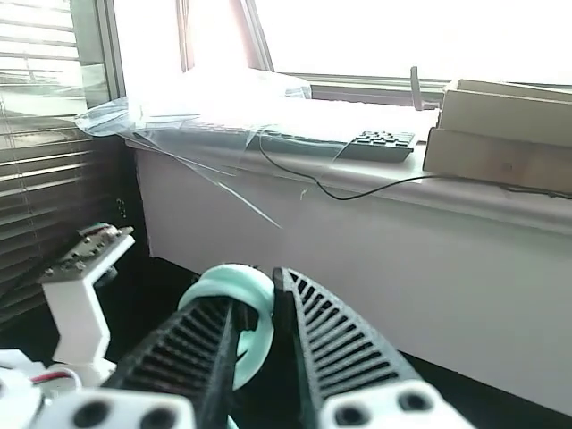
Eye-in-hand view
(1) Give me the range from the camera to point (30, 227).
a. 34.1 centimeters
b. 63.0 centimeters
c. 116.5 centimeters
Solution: b
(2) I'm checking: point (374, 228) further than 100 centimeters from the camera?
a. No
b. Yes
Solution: a
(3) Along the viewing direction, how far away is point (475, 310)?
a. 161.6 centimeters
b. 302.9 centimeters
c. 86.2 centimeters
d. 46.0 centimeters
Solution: d
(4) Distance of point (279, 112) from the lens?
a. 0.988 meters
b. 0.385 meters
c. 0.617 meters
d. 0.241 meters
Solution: c
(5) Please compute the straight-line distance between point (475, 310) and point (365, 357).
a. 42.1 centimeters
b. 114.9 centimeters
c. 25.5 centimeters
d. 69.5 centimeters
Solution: a
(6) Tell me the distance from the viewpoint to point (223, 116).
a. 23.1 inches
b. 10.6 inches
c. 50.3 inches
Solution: a
